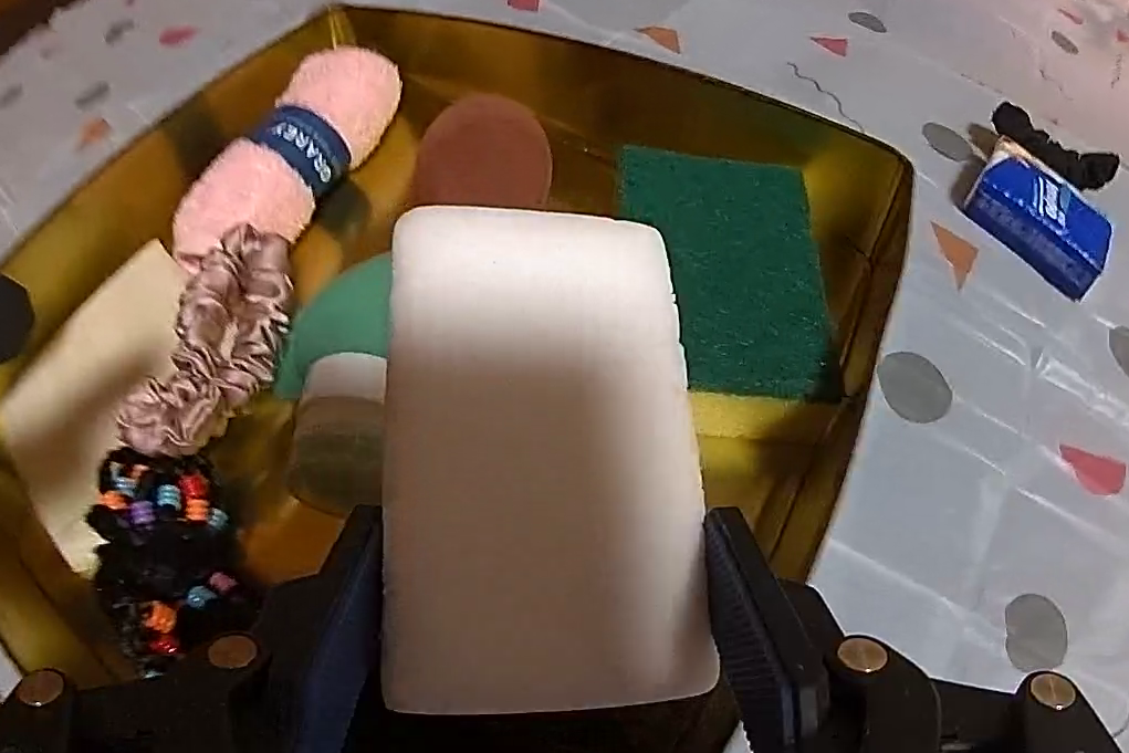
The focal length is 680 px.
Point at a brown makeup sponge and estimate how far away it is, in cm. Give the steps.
Pixel: (482, 156)
Endpoints: (418, 149), (551, 152)
Apparent span = sqrt((551 - 418)^2 + (152 - 149)^2) = 133 px
Actual span ≈ 4.5 cm
Distance from the camera = focal length * actual span / apparent span = 680 * 4.5 / 133 = 23.0 cm
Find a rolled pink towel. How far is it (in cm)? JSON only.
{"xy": [296, 146], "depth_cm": 24.2}
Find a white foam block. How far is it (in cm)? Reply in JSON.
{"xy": [537, 453], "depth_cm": 11.2}
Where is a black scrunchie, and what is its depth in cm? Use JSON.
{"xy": [1064, 161], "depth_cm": 25.7}
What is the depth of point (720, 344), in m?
0.19
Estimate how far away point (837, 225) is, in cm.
24.3
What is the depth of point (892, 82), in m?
0.34
